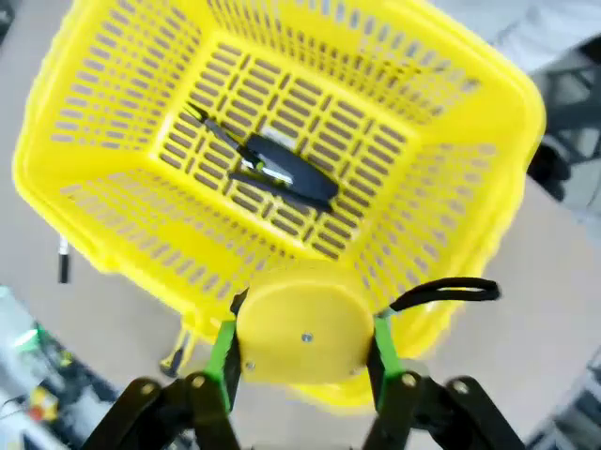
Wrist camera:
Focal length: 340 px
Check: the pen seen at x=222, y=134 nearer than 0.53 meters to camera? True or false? true
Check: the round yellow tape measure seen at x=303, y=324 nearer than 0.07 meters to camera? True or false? false
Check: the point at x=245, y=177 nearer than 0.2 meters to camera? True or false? false
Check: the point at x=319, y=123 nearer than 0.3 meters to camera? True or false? false
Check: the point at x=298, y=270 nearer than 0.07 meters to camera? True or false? false
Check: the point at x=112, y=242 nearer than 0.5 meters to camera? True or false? true
